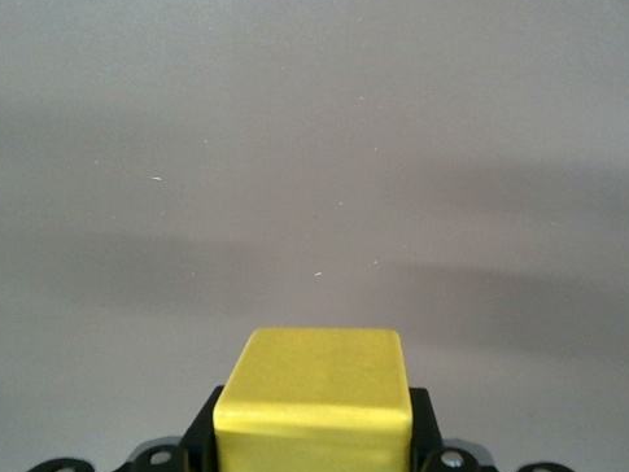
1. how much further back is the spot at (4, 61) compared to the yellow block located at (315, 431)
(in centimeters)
20
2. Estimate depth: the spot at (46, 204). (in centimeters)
35
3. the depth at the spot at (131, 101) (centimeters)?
32
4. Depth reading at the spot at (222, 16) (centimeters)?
30
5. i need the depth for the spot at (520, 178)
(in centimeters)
30
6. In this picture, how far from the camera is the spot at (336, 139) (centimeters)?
31
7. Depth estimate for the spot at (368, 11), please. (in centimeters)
29
